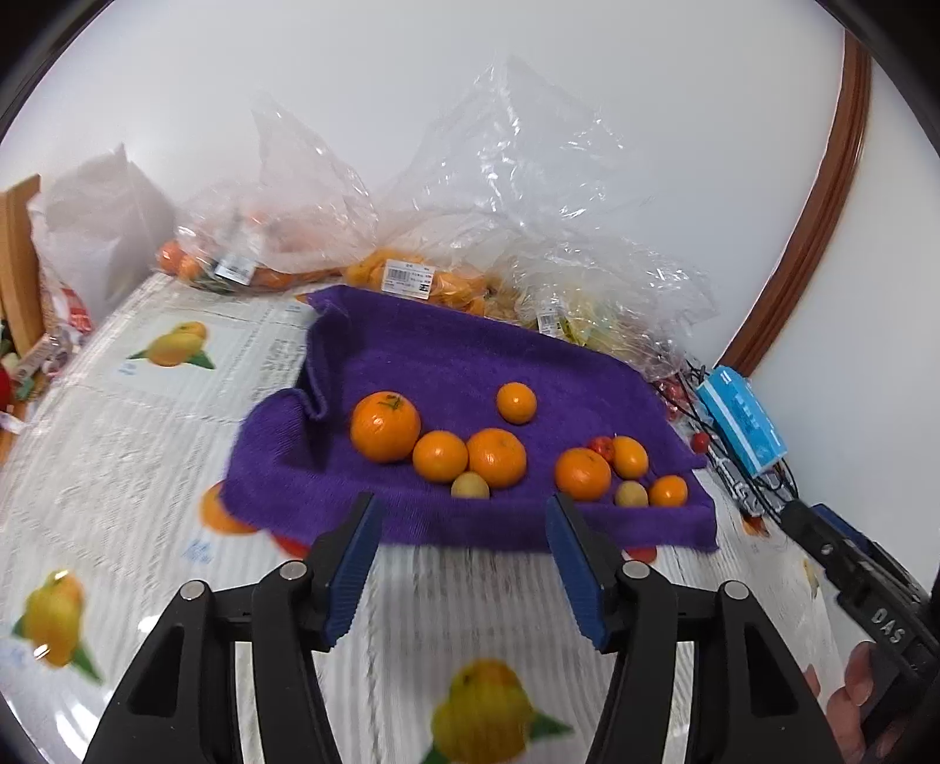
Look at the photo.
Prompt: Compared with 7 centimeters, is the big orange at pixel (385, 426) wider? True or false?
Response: false

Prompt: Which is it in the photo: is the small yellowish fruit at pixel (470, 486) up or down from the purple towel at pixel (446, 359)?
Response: down

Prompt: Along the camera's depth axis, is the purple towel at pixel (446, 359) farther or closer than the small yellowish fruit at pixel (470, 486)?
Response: farther

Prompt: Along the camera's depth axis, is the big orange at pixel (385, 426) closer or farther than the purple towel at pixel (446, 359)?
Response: closer

